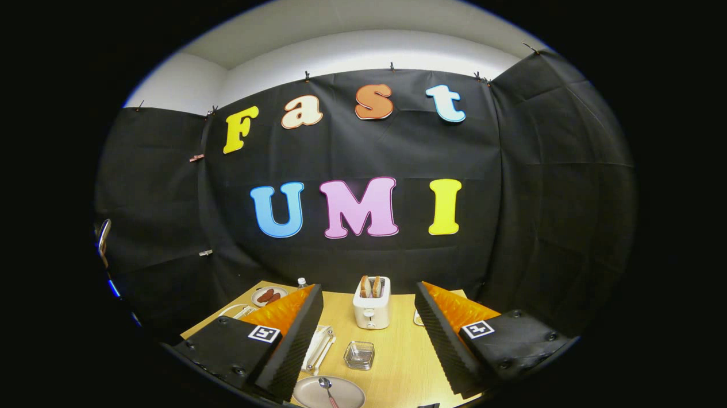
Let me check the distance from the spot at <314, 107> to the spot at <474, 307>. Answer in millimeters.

They're about 1101 millimeters apart.

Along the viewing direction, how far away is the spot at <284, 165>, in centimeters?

89.9 centimeters or so.

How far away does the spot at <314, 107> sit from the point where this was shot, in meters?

It's roughly 0.877 meters from the lens.

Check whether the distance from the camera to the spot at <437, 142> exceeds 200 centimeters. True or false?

false

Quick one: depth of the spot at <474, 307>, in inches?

About 3.3 inches.

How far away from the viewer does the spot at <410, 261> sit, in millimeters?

Close to 862 millimeters.

